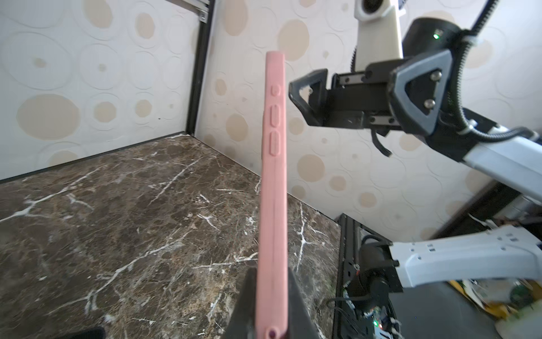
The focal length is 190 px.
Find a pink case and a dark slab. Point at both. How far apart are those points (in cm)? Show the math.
Pink case: at (271, 279), depth ≈ 6.4 cm
Dark slab: at (128, 231), depth ≈ 39.3 cm
Offset in the image plane ≈ 30.3 cm
Depth offset = 39.3 - 6.4 = 32.9 cm
Distance = sqrt(offset in the image plane^2 + depth offset^2) = sqrt(30.3^2 + 32.9^2) = 44.7 cm
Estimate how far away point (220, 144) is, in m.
0.84
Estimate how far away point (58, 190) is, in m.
0.41
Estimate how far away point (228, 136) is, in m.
0.81
